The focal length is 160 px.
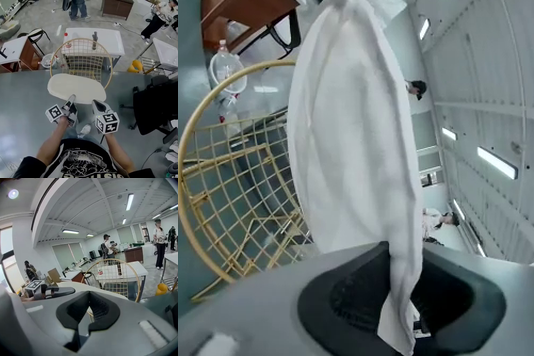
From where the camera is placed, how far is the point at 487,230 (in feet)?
11.452

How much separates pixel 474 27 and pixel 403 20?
3311mm

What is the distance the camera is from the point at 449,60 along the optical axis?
9.653ft

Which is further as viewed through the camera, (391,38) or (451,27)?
(391,38)

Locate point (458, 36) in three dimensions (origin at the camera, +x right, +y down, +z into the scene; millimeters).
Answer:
(1972, -2949, 2147)

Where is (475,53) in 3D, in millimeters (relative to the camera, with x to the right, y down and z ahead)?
(2067, -2282, 1894)

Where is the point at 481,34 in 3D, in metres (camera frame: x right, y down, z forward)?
(1.918, -2.375, 1.515)

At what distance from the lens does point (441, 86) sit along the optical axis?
403.6cm

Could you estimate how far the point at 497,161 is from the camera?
195.9 centimetres

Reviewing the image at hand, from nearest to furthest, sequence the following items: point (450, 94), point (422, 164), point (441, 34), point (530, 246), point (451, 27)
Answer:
point (530, 246)
point (451, 27)
point (441, 34)
point (450, 94)
point (422, 164)

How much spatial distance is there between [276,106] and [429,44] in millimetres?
4717

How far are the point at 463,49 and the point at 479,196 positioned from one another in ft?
12.438

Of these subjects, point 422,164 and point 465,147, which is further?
point 422,164

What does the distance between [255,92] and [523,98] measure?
306.7cm

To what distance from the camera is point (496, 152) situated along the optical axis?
7.683 feet

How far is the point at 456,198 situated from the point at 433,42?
5.207 meters

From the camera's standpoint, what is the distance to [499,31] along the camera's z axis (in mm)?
1119

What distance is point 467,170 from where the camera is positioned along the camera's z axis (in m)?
4.015

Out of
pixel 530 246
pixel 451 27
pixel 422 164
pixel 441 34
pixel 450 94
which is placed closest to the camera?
pixel 530 246

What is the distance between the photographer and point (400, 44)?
409.6 centimetres

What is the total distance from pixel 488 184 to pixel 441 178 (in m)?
2.624

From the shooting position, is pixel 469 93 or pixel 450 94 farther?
pixel 450 94

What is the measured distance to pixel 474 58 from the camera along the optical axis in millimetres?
1982
